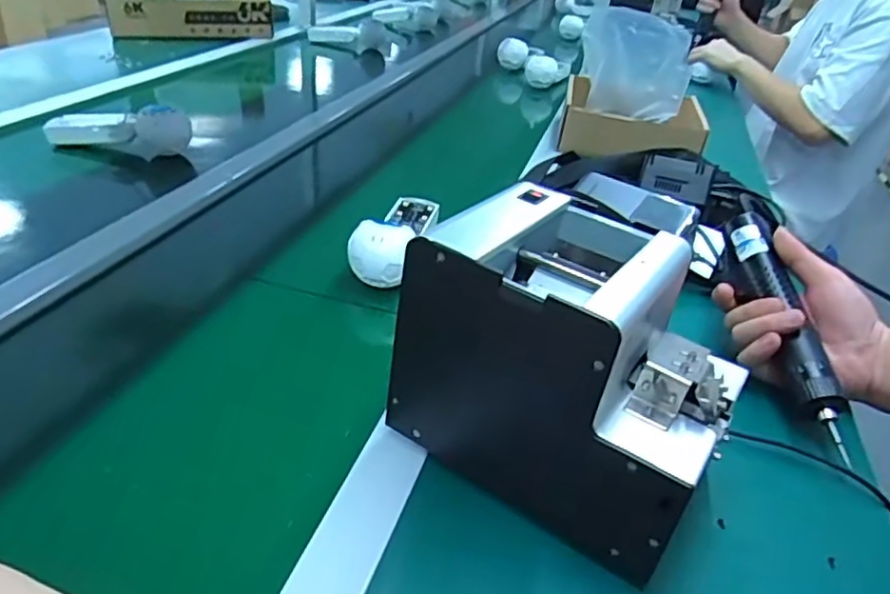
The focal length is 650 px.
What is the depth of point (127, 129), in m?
0.783
